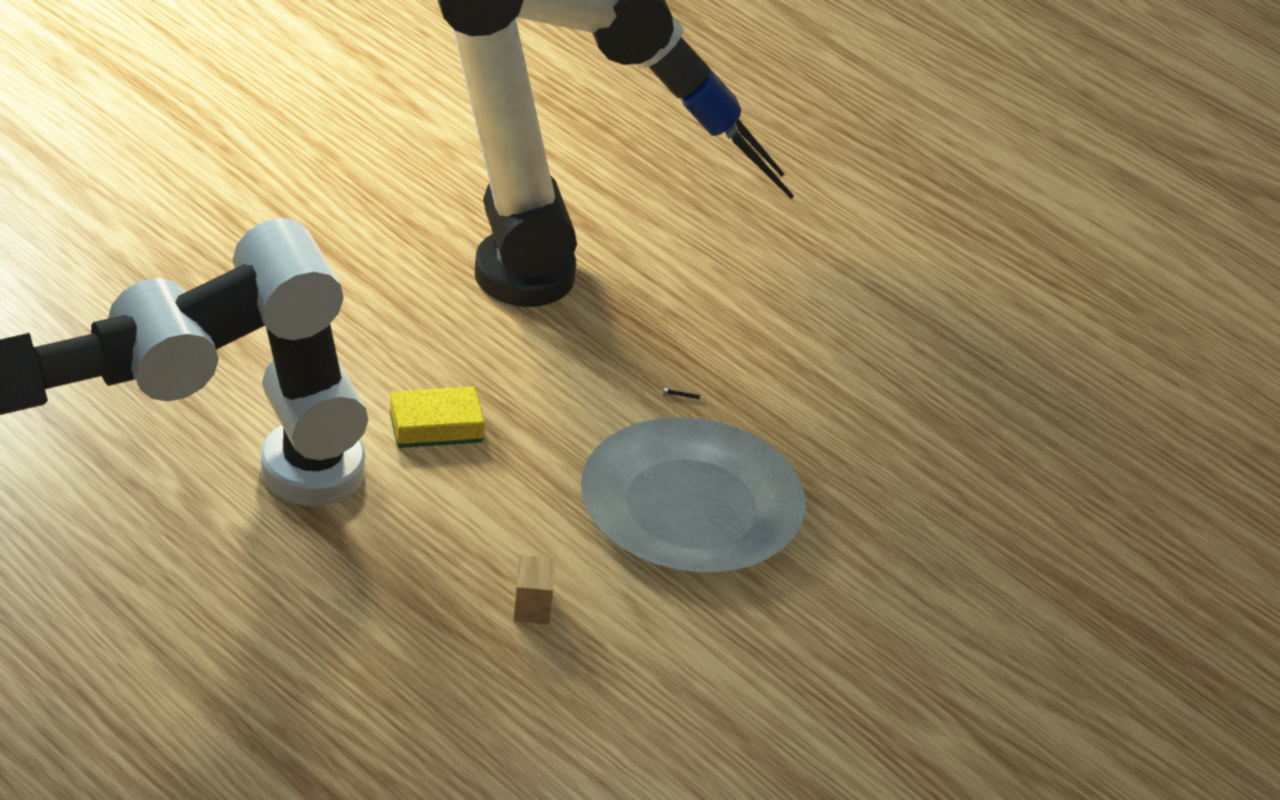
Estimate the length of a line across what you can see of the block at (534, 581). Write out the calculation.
True size ≈ 7.4 cm
Edge pixels: (531, 622), (537, 557)
Size in the image = √((537 - 531)² + (622 - 557)²) = 65 px
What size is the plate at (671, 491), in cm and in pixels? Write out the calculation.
True size ≈ 26.8 cm
Edge pixels: (581, 480), (804, 508)
Size in the image = √((804 - 581)² + (508 - 480)²) = 225 px
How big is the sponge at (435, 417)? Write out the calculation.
True size ≈ 11.0 cm
Edge pixels: (391, 420), (482, 414)
Size in the image = √((482 - 391)² + (420 - 414)²) = 91 px
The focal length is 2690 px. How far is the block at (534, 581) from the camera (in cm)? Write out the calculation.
Distance from the camera = focal length × true size / size in the image = 2690 × 7.4 / 65 = 306.2 cm
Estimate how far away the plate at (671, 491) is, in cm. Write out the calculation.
Distance from the camera = focal length × true size / size in the image = 2690 × 26.8 / 225 = 320.4 cm
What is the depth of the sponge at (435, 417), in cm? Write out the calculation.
Distance from the camera = focal length × true size / size in the image = 2690 × 11.0 / 91 = 325.2 cm
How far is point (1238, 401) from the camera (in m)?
3.473
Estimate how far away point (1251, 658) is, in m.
3.118
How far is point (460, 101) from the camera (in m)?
3.799
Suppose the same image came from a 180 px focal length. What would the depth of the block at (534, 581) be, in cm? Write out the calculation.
Distance from the camera = focal length × true size / size in the image = 180 × 7.4 / 65 = 20.5 cm
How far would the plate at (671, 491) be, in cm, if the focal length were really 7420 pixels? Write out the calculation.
Distance from the camera = focal length × true size / size in the image = 7420 × 26.8 / 225 = 883.8 cm
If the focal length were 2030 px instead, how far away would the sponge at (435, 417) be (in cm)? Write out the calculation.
Distance from the camera = focal length × true size / size in the image = 2030 × 11.0 / 91 = 245.4 cm
